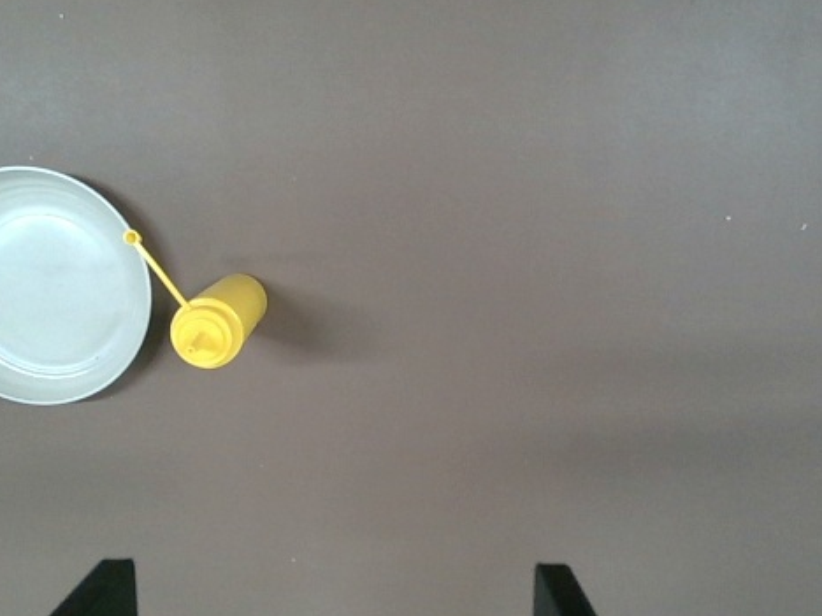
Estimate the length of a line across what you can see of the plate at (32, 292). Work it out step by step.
Actual size: about 19.9 cm
Opposite edges: (31, 167), (31, 402)
Size in pixels = 402 - 167 = 235 px
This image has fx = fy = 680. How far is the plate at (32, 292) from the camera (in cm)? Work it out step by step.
Depth = focal length * actual size / size in pixels = 680 * 19.9 / 235 = 57.6 cm
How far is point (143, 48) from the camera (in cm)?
54.3
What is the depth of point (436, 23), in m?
0.538
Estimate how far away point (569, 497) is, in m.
0.619
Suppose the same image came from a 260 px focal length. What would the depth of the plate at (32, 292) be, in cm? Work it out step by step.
Depth = focal length * actual size / size in pixels = 260 * 19.9 / 235 = 22.0 cm
